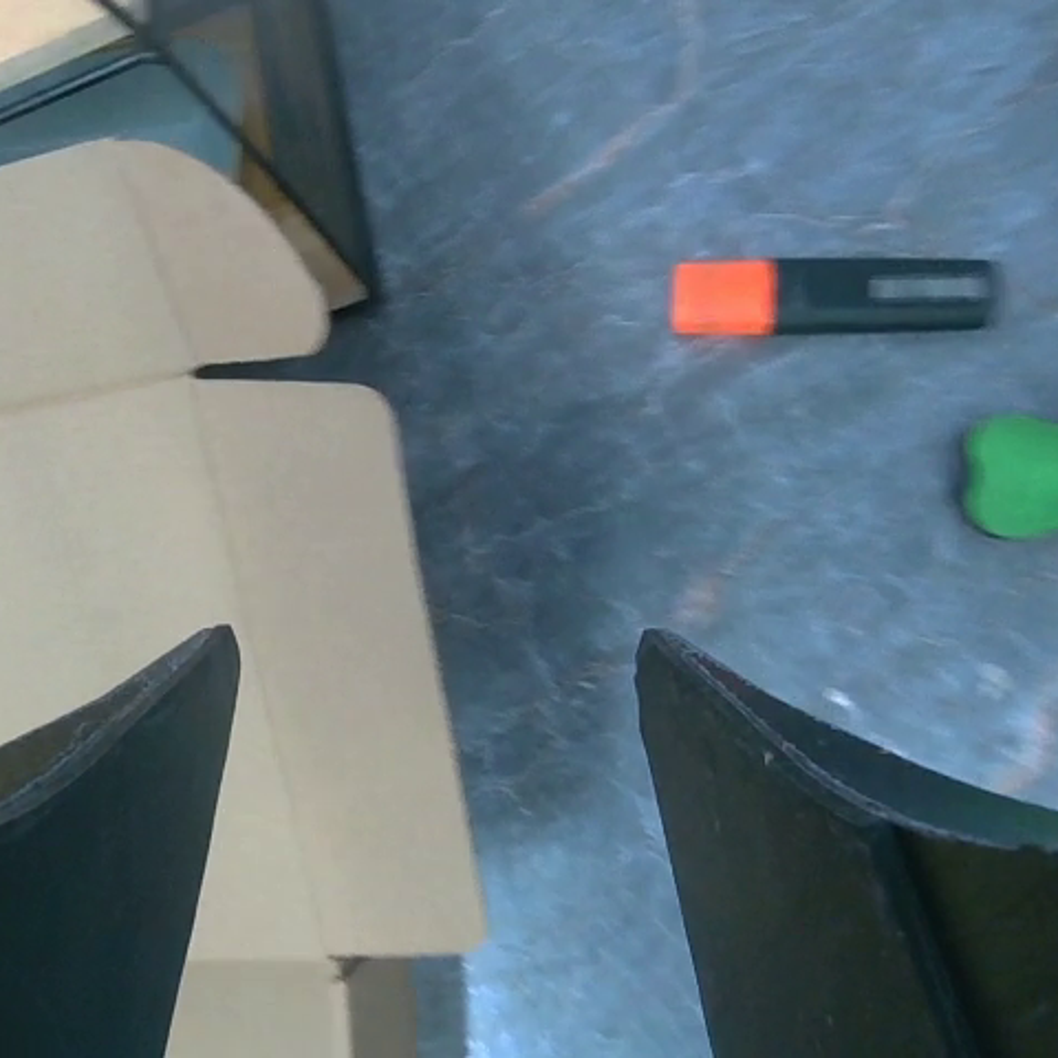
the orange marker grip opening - 2.6 centimetres
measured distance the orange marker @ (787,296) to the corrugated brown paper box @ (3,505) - 26.3 centimetres
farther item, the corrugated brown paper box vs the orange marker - the orange marker
